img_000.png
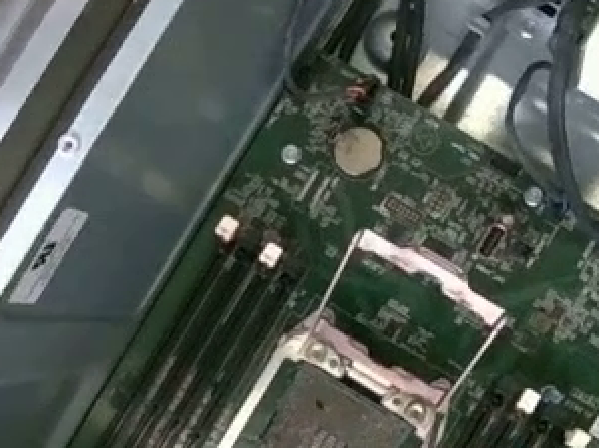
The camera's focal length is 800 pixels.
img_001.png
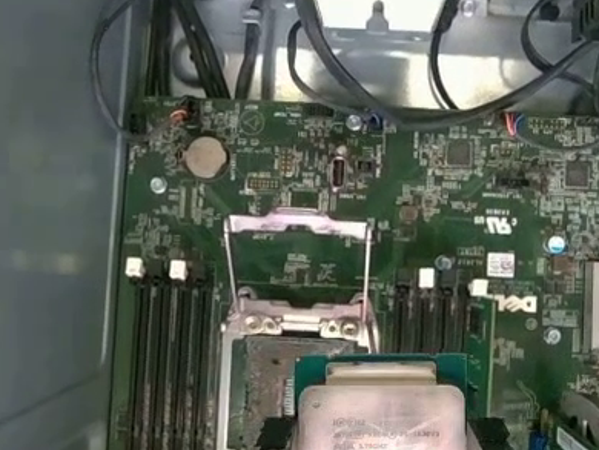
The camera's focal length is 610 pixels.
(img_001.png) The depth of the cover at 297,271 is 0.297 metres.
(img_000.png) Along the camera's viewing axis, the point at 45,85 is 0.189 metres out.
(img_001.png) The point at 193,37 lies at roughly 0.312 metres from the camera.
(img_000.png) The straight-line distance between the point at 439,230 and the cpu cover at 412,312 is 0.035 metres.
